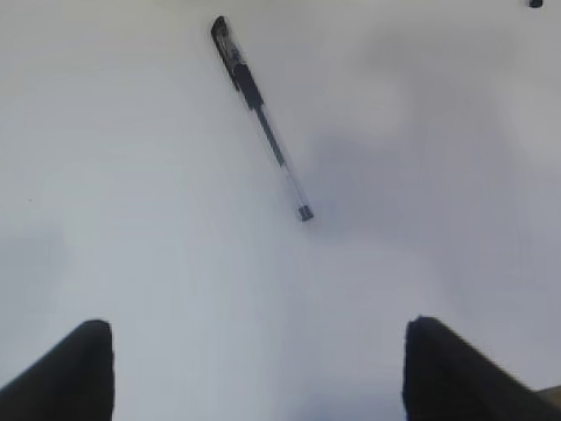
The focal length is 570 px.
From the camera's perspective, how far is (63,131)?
1.203ft

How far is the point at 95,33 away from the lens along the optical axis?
15.08 inches

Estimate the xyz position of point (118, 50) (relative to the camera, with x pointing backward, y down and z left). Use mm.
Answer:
(-382, -108, 109)

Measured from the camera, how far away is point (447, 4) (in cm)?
41.4

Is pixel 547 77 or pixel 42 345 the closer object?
pixel 42 345

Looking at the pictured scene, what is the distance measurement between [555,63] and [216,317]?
292 mm

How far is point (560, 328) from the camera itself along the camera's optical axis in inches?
14.75

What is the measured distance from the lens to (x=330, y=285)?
0.36 m

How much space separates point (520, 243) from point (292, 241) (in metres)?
0.15

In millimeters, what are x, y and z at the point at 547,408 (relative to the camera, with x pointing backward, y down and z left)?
(-86, 29, -38)

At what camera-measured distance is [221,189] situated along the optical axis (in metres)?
0.37

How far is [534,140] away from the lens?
1.310 feet

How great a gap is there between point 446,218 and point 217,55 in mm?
187

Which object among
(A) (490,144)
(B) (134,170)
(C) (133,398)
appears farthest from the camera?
(A) (490,144)

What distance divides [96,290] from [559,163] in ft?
1.03

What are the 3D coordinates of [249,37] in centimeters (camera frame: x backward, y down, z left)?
(-39.4, -11.9, 2.2)

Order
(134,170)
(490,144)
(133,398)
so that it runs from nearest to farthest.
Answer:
(133,398) < (134,170) < (490,144)

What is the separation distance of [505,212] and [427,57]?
0.12 m

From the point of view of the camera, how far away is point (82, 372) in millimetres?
97

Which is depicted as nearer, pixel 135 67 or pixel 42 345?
pixel 42 345

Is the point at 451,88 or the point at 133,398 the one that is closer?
the point at 133,398

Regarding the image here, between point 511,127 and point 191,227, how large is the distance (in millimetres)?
226

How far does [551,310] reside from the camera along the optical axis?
14.81 inches
